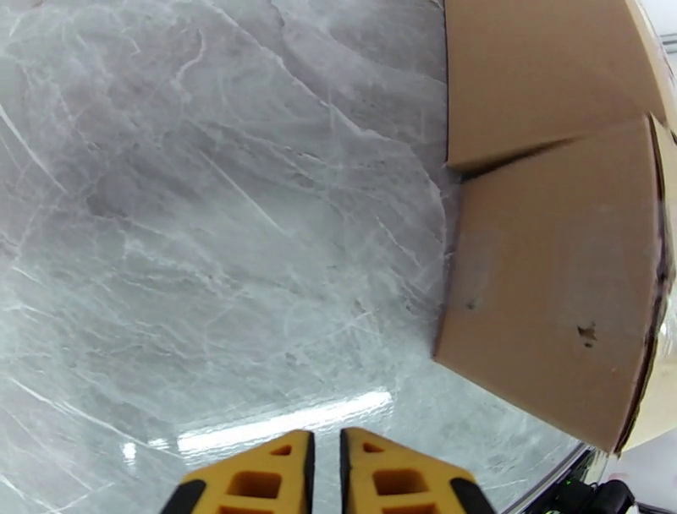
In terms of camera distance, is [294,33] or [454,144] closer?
[294,33]

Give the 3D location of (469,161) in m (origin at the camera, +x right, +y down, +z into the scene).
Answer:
(0.090, -0.067, 0.211)

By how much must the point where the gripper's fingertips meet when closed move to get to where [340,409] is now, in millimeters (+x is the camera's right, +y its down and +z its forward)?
(4, 43, 123)

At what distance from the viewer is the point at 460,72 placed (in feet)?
0.701

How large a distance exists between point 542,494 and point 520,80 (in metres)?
0.546

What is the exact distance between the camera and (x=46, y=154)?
0.434ft

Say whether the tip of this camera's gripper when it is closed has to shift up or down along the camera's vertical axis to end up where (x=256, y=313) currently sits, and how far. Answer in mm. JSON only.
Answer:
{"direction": "up", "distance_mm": 23}

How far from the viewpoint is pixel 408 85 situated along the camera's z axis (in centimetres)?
21.6

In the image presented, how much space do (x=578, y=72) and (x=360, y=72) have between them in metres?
0.134

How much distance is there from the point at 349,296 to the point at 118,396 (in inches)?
5.78

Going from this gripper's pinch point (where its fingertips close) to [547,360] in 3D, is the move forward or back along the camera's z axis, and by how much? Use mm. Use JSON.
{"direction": "forward", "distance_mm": 51}

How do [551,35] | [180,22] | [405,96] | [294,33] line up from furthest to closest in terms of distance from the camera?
[405,96] > [294,33] > [180,22] > [551,35]

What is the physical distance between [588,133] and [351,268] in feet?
0.496

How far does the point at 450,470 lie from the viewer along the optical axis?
0.209ft

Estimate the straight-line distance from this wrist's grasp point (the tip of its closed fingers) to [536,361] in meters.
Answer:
0.116

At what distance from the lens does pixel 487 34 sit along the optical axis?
0.595 feet

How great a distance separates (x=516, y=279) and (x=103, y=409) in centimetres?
23.8

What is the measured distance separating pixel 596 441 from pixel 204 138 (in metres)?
0.235

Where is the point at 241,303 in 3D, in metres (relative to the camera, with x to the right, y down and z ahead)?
(-0.047, 0.020, 0.184)

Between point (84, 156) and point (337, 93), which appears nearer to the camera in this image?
point (84, 156)

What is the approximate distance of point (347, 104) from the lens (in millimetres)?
199

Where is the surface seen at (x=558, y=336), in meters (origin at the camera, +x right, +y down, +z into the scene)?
(0.106, 0.033, 0.137)

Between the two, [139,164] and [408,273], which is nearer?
[139,164]

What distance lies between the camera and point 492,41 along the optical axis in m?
0.178

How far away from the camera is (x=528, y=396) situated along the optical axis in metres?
0.149

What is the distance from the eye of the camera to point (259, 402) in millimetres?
191

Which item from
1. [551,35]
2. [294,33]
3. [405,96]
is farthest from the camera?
[405,96]
